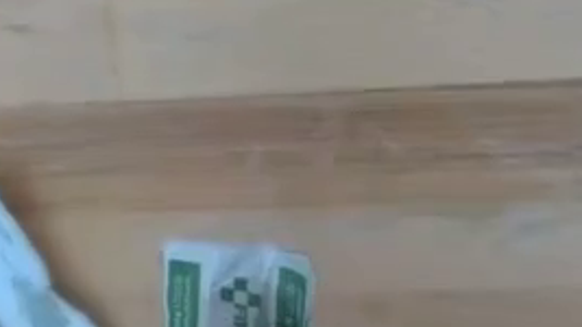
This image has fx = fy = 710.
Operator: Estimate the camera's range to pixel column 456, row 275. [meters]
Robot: 0.159
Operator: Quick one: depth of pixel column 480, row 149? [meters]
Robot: 0.152
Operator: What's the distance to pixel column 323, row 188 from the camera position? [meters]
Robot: 0.156
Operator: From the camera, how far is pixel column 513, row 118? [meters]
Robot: 0.150
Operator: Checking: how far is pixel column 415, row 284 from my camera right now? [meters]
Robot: 0.160
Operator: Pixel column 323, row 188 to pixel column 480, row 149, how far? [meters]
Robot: 0.034
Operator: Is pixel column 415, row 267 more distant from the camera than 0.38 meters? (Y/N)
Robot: N
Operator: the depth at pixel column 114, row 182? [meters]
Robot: 0.158
